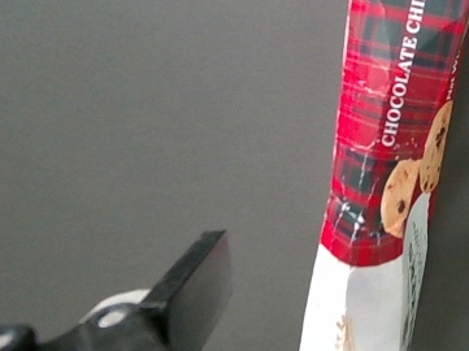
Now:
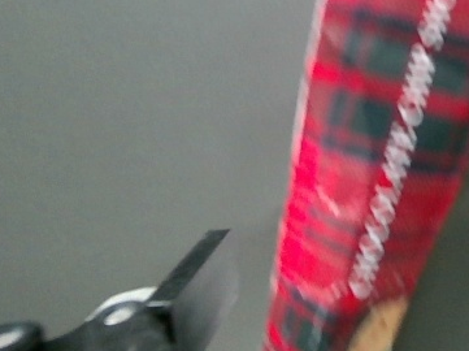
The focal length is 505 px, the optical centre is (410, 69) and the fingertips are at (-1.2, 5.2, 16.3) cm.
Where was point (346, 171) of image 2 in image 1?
[375, 68]
